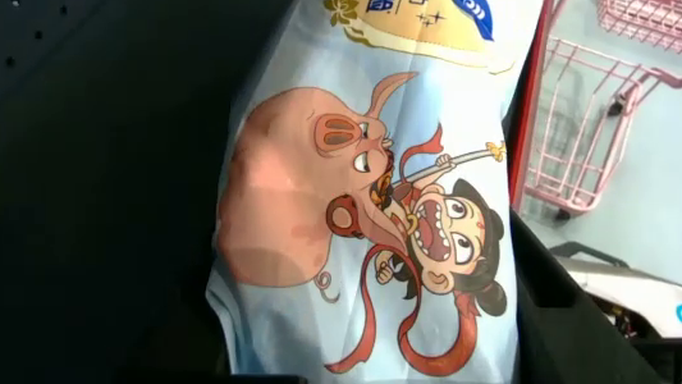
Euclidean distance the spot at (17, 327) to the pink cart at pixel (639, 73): 67 inches
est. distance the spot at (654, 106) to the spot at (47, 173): 67 inches
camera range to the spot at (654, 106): 55 inches
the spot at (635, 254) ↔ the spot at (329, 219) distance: 54 inches
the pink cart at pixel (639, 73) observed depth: 54 inches
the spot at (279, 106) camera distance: 4 inches
